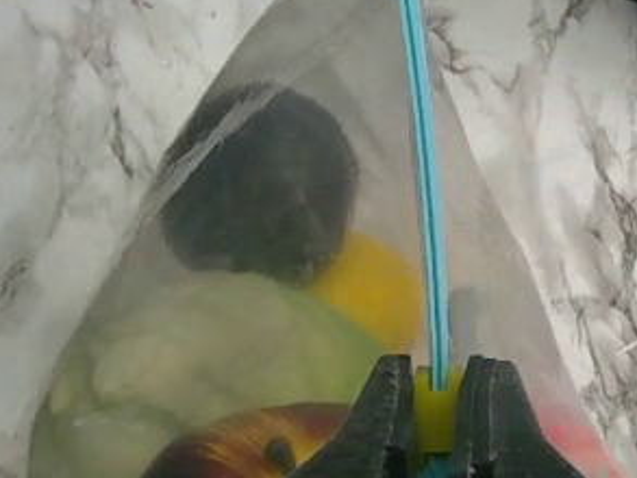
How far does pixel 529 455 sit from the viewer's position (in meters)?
0.097

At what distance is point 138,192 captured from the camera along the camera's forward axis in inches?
16.21

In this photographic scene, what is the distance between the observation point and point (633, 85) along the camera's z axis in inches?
18.81

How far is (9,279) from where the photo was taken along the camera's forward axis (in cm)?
39.3

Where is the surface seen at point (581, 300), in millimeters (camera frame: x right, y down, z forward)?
(126, 30, 438)

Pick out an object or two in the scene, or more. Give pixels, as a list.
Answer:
- light blue zipper (425,122)

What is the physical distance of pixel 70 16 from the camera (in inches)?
16.87

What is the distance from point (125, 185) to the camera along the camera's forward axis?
41.2 cm

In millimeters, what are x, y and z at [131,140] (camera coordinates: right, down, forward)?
(-76, -41, 418)

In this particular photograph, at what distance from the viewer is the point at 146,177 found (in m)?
0.415

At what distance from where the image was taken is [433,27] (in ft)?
1.519
